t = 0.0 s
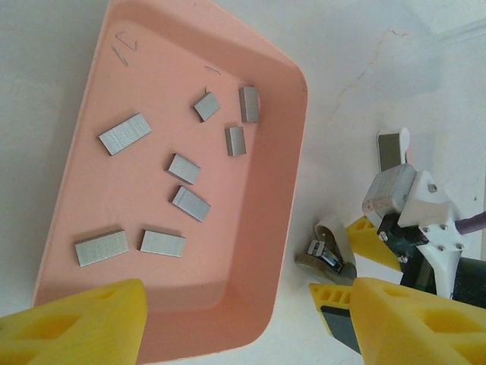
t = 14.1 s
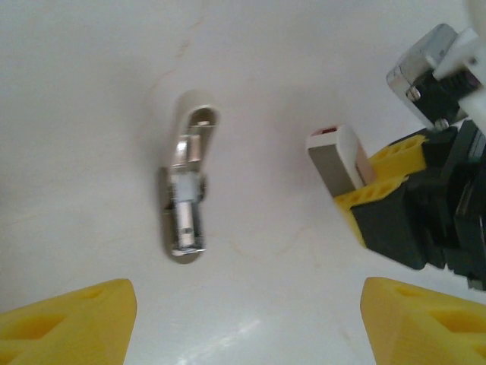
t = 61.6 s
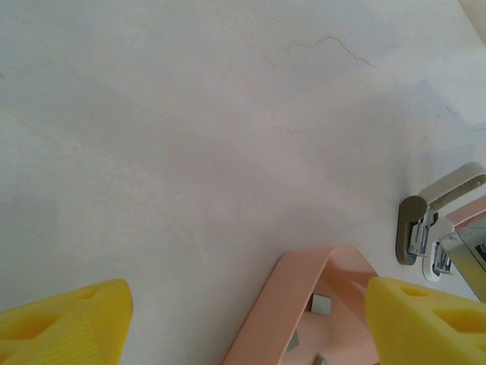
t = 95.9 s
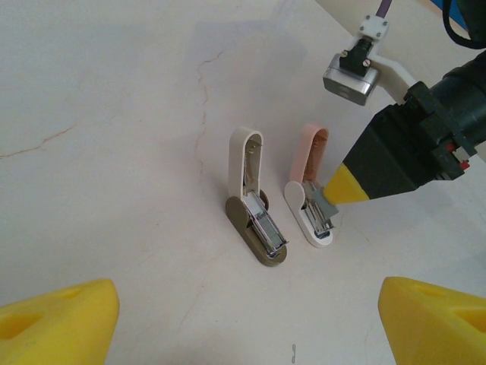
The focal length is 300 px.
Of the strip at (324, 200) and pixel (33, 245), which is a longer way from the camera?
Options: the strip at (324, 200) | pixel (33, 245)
the strip at (324, 200)
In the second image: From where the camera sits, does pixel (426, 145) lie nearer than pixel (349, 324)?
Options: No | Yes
Yes
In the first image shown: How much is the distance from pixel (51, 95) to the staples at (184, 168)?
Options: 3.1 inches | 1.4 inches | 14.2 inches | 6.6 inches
3.1 inches
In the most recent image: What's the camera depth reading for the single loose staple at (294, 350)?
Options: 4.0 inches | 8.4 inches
8.4 inches
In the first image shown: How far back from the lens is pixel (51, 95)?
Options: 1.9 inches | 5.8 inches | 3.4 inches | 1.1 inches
5.8 inches
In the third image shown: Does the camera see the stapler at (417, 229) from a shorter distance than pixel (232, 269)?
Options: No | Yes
No
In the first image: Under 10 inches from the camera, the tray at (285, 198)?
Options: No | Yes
Yes
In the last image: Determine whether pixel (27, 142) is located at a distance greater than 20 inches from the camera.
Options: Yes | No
No
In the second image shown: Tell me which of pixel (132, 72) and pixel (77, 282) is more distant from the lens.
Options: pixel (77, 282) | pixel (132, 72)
pixel (132, 72)
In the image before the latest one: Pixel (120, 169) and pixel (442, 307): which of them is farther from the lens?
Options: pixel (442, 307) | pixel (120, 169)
pixel (120, 169)
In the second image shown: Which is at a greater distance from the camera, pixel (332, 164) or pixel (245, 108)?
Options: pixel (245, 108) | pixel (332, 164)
pixel (245, 108)
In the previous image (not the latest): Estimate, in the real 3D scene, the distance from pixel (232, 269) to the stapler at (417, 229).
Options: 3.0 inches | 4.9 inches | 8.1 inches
8.1 inches
